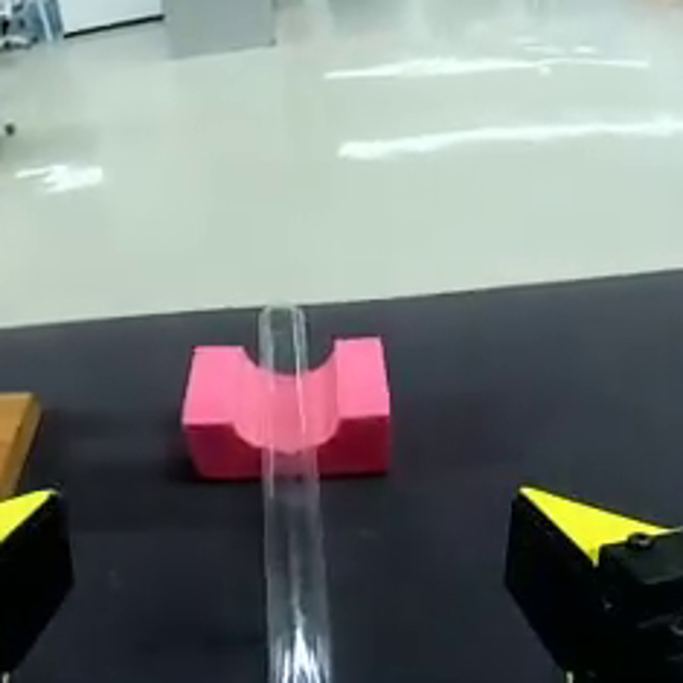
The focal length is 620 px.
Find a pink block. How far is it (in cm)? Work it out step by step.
Position in the image: (236, 399)
Opposite edges: (183, 415), (386, 405)
Size in the image = sqrt((386 - 183)^2 + (415 - 405)^2) = 203 px
Physical size: about 7.6 cm
Distance from the camera = focal length * physical size / size in the image = 620 * 7.6 / 203 = 23.2 cm
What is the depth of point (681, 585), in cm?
6.1
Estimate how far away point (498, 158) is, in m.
2.27
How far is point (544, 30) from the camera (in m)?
3.51
